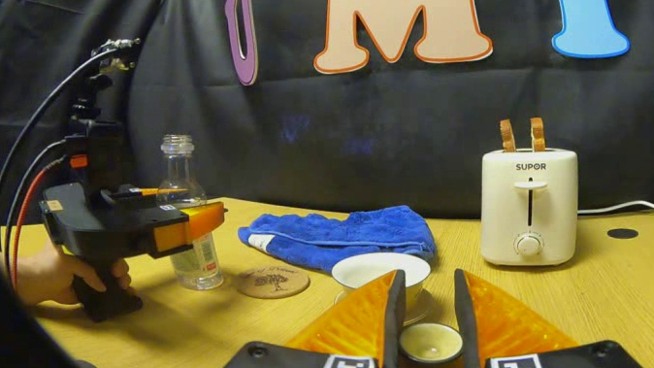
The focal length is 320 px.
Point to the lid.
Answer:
[432, 341]

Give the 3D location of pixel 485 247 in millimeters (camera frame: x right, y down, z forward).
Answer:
(205, 104, 368)

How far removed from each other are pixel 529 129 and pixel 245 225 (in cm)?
62.9

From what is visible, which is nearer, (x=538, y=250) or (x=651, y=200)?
(x=538, y=250)

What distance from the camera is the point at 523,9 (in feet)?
1.345

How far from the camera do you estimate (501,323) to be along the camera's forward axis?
0.256 feet

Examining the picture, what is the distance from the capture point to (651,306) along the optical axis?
152mm

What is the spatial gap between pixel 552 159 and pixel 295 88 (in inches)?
23.15

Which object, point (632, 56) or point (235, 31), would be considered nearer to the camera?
point (632, 56)

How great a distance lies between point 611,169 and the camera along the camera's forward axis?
395 mm

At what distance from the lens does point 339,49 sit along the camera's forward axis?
0.616m

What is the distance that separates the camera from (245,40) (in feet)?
2.257

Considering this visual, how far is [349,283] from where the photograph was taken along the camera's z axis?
0.269 meters

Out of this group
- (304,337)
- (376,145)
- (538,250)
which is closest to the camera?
(304,337)

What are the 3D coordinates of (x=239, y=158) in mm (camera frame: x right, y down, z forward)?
(-258, -73, 873)

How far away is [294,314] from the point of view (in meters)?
0.309

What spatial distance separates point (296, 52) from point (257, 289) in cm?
58.7

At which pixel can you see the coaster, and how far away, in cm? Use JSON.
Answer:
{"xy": [271, 282], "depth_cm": 38.4}

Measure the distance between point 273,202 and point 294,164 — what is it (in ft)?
0.518
